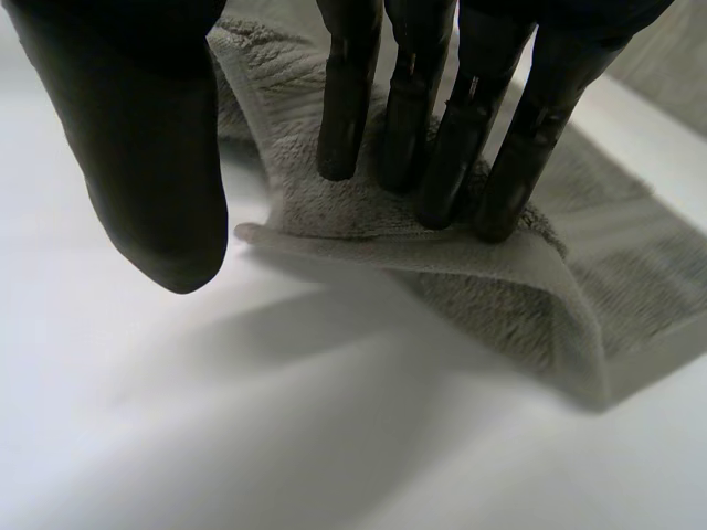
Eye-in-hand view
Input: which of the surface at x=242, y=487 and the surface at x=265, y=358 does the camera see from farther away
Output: the surface at x=265, y=358
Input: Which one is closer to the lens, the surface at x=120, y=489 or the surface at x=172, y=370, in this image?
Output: the surface at x=120, y=489
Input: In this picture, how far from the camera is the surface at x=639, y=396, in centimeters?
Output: 18.9 cm
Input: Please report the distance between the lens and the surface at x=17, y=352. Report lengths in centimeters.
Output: 12.8 cm
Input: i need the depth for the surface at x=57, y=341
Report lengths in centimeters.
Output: 13.3 cm
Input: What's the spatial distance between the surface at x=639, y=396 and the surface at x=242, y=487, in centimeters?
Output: 17.1 cm
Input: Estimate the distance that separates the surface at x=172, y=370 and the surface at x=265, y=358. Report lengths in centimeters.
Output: 2.9 cm
